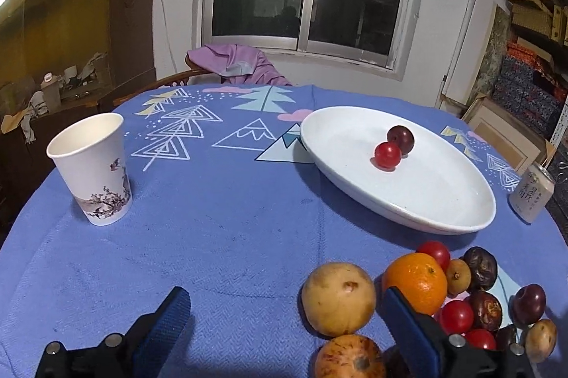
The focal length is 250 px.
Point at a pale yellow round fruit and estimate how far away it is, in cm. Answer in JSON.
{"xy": [339, 299], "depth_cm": 12.4}
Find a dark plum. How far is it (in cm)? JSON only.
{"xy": [400, 140], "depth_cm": 27.7}
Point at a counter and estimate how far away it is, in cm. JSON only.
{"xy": [229, 239], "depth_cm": 18.6}
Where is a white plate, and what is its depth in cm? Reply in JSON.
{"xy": [428, 207], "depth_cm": 23.0}
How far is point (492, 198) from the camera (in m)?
0.214
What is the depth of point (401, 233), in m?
0.209
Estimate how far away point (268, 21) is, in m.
1.008
